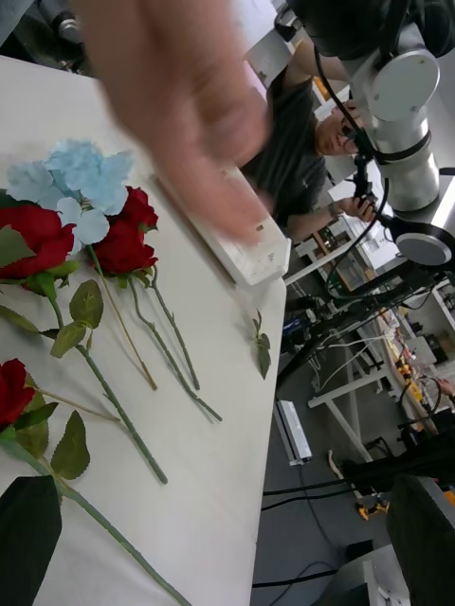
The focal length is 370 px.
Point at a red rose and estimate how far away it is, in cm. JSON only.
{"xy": [46, 234], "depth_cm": 33.6}
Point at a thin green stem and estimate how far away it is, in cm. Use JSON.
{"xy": [170, 316], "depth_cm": 55.8}
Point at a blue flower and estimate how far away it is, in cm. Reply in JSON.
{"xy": [89, 225], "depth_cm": 40.0}
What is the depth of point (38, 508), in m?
0.093
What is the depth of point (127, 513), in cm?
34.2
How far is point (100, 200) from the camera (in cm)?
39.5
